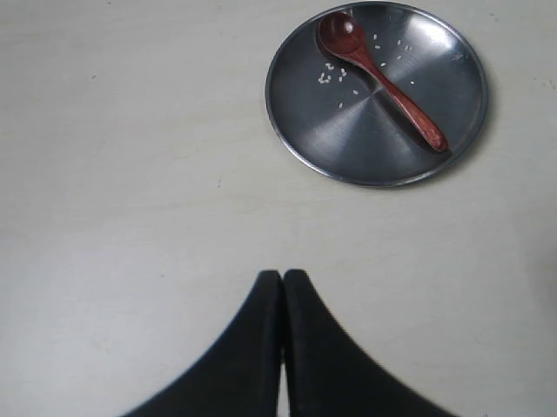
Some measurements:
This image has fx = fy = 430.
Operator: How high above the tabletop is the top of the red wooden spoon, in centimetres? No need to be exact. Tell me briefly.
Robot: Its top is 2 centimeters up.
